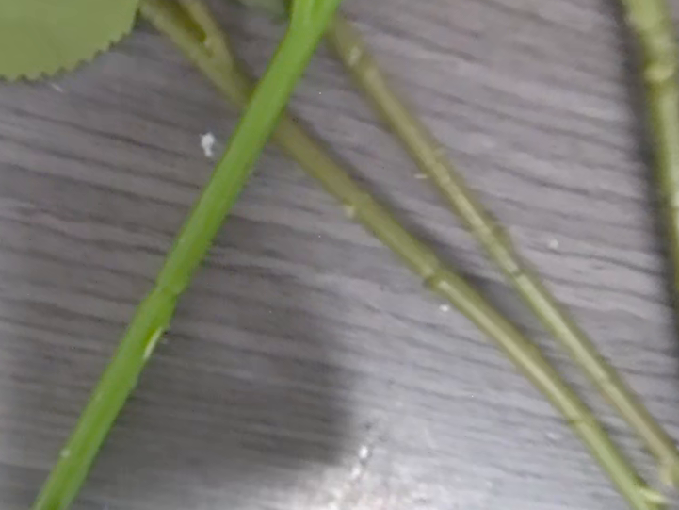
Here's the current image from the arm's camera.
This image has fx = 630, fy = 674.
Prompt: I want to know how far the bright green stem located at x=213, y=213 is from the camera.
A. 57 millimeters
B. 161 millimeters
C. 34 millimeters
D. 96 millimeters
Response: D

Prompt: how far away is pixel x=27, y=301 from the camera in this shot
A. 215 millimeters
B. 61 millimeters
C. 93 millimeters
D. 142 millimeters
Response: C

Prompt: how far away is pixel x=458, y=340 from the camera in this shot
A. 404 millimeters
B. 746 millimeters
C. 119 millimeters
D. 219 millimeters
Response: C

